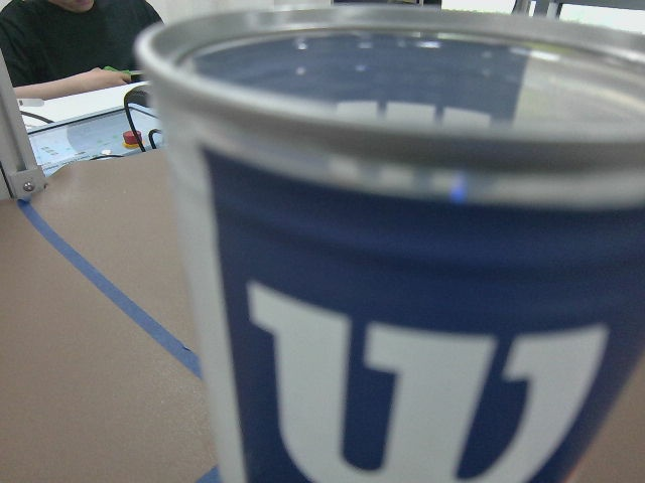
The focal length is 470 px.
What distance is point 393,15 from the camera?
0.851 ft

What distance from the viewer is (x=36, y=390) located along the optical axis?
0.271m

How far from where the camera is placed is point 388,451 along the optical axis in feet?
0.389

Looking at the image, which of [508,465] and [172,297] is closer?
[508,465]

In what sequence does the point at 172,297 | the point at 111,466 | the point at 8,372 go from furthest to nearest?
the point at 172,297 > the point at 8,372 > the point at 111,466

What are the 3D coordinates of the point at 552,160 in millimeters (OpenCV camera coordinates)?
(58, -21, 117)

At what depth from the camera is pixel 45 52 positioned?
4.239ft

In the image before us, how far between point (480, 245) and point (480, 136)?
0.083ft

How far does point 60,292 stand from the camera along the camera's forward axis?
34.5 centimetres

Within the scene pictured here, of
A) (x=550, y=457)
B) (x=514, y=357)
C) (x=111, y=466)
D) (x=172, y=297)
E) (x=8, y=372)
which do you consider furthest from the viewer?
(x=172, y=297)

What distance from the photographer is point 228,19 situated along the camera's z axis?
9.88 inches

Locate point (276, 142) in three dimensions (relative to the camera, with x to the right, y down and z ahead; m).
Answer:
(-0.011, -0.024, 0.111)

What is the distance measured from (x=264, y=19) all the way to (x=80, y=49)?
134.3 centimetres

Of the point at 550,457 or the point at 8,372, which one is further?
the point at 8,372

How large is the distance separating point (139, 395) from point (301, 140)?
22.1 cm

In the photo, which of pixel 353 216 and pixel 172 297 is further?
pixel 172 297

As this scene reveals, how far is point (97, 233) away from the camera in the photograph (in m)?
0.412

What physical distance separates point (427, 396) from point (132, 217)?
0.384 m

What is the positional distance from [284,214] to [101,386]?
0.225 metres

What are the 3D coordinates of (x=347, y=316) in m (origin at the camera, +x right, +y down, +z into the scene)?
(0.006, 0.017, 0.108)

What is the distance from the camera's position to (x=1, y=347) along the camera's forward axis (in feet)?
0.978

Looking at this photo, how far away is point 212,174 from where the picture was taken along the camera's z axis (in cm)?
12.4

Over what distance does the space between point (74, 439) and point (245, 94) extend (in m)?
0.220
